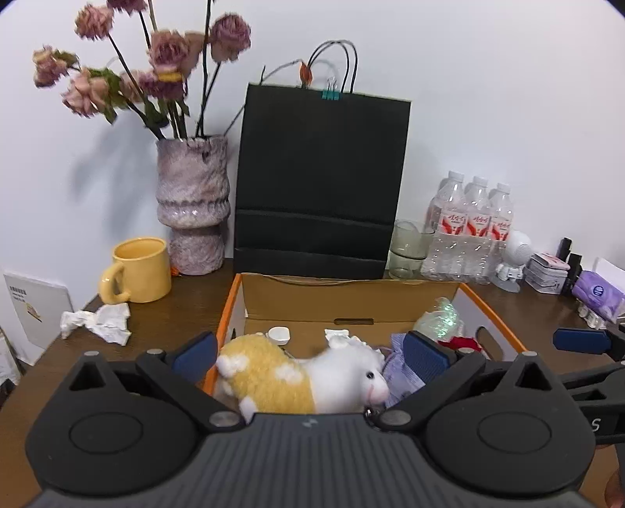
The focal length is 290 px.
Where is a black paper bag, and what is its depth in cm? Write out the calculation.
Pixel: (320, 179)
Edge pixels: (238, 177), (398, 193)
Apparent size = √((398 − 238)² + (193 − 177)²) = 161 px
Actual size ≈ 24.8 cm
Depth = focal length × actual size ÷ apparent size = 290 × 24.8 ÷ 161 = 44.7 cm
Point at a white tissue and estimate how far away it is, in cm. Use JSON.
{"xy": [107, 323], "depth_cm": 31.8}
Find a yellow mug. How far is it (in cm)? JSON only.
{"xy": [140, 270], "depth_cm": 37.7}
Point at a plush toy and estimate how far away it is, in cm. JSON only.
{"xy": [343, 380], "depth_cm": 20.2}
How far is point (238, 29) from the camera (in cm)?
28.2
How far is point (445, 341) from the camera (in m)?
0.325
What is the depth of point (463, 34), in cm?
39.7
